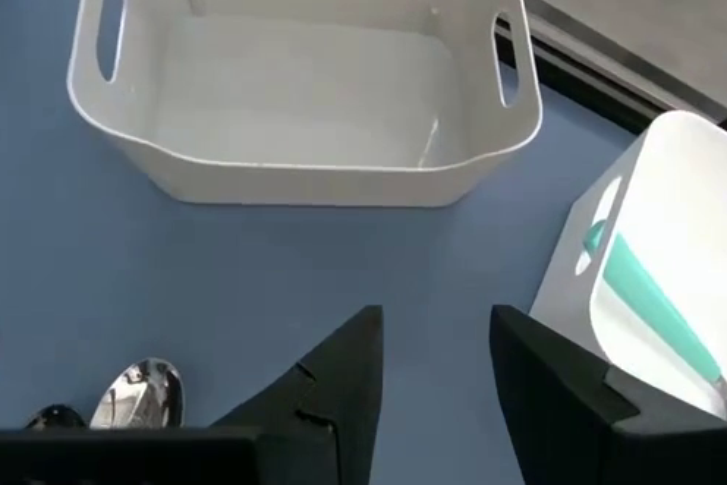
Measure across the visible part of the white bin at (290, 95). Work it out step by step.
Physical size ~ 19.5 cm
Edges: (71, 97), (538, 97)
Size in pixels = 538 - 71 = 467 px
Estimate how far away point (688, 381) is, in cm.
26.0
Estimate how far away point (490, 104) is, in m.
0.27
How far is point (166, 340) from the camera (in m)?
0.23
